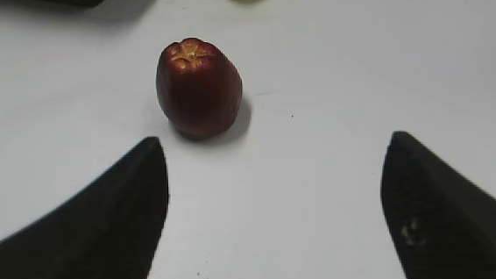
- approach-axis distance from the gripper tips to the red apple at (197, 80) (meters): 0.21
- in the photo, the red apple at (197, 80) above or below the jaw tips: above
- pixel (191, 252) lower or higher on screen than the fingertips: lower
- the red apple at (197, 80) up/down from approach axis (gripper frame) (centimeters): down 7
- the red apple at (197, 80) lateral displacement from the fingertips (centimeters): left 6
